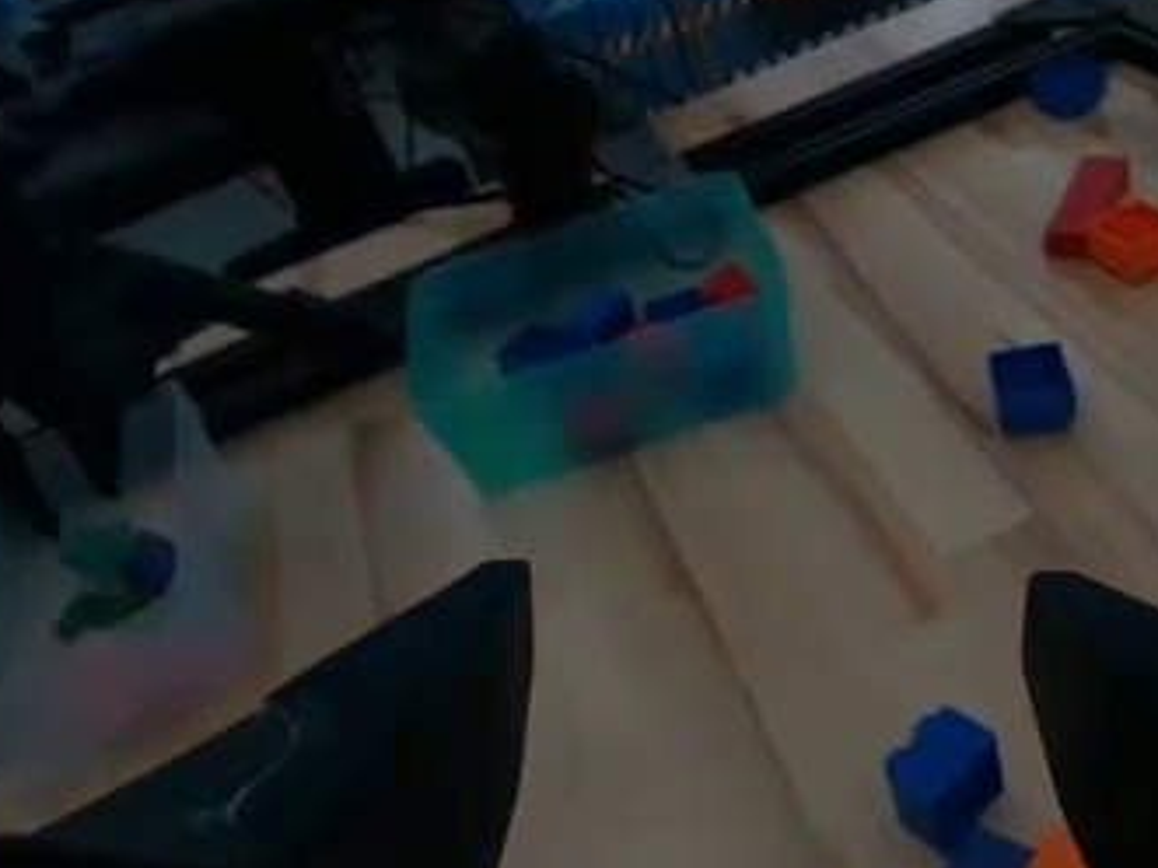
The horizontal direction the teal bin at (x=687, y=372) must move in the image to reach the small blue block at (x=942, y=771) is right.
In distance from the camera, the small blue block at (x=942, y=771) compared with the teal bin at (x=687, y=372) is closer.
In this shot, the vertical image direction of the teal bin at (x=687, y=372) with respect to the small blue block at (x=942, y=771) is up.
